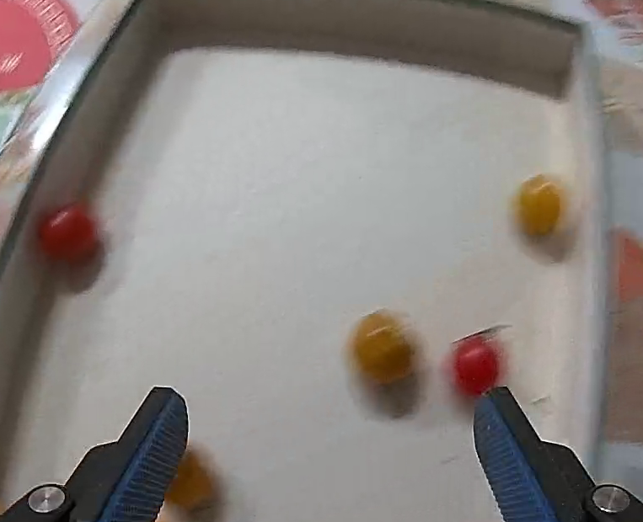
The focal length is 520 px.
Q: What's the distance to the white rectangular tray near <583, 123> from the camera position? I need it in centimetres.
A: 18.8 cm from the camera.
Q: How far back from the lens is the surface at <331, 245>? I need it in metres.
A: Close to 0.193 m.
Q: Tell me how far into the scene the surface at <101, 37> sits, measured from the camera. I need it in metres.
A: Its depth is about 0.253 m.
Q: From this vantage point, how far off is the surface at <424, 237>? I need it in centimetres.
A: 19.3 cm, roughly.
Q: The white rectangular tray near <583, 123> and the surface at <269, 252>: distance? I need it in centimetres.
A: About 13.7 cm apart.
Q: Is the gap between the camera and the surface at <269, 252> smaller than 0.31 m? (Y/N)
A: Y
